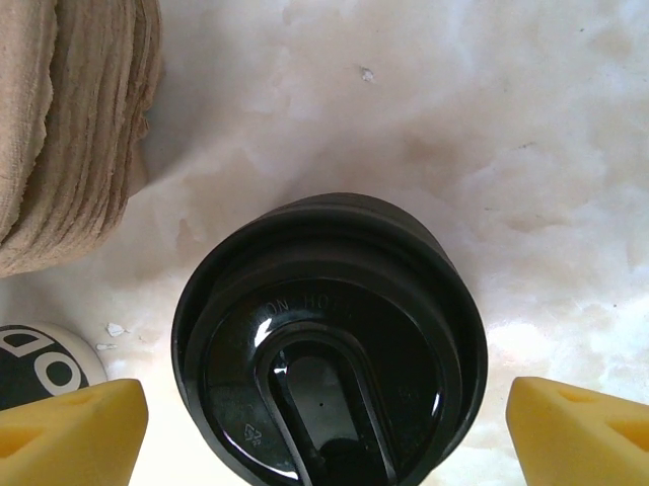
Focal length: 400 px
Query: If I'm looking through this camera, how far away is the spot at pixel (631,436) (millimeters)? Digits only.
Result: 71
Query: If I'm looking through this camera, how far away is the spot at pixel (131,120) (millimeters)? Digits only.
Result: 109
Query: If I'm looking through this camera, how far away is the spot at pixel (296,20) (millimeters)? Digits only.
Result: 145
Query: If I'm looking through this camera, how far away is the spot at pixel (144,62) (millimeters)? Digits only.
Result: 105
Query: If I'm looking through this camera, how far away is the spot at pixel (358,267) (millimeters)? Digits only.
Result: 94
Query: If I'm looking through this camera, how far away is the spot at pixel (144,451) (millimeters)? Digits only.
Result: 183
